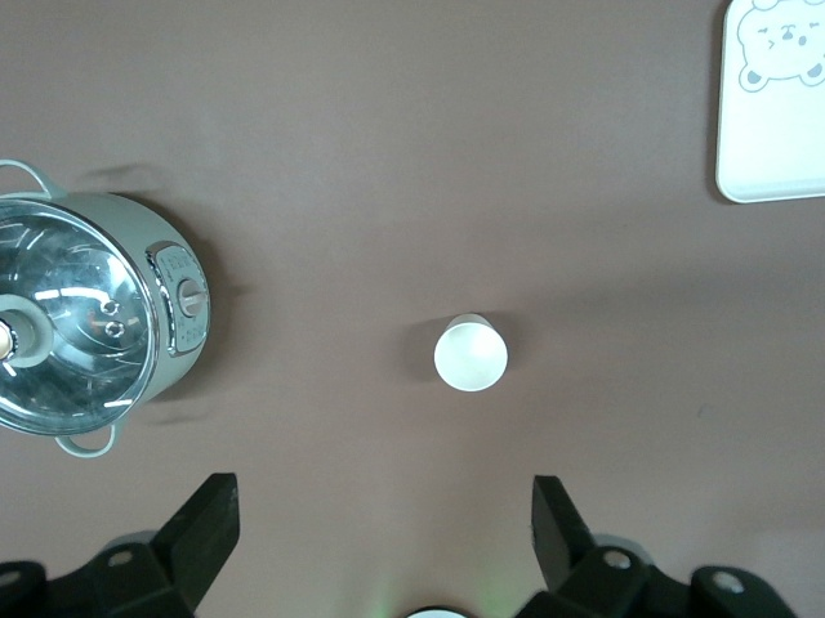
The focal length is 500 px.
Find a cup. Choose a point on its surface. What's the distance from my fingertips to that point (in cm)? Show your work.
Where the fingertips would meet: at (385, 503), depth ≈ 16.4 cm
Cup: at (471, 353), depth ≈ 51.8 cm
Forward = object depth - fingertip depth = 51.8 - 16.4 = 35.4 cm
Right of the fingertips ≈ 6.7 cm
Down from the fingertips ≈ -2.2 cm
Distance = √(forward² + right² + down²) = √(35.4² + 6.7² + (-2.2)²) = 36.1 cm
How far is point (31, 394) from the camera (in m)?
0.53
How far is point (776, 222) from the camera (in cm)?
56.8
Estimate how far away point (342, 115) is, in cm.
55.8
